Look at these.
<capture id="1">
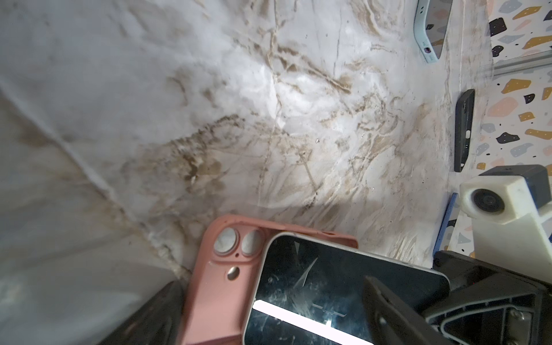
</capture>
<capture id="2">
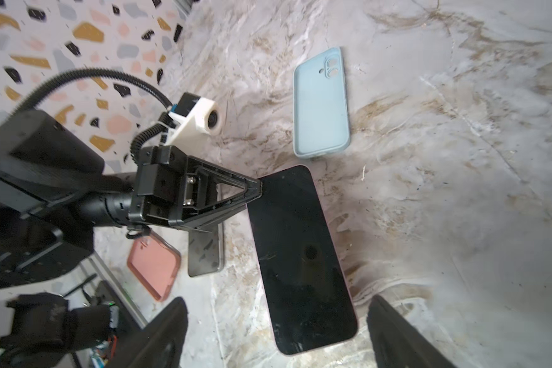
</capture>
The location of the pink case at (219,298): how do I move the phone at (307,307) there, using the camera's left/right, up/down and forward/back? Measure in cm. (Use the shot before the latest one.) 5.0 left, then 1.4 up, then 1.5 back
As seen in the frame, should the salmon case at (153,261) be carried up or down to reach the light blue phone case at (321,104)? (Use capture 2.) up
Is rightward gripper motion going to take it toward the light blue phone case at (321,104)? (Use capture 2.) Yes
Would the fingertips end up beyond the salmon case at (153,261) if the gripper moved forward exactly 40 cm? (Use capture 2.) Yes
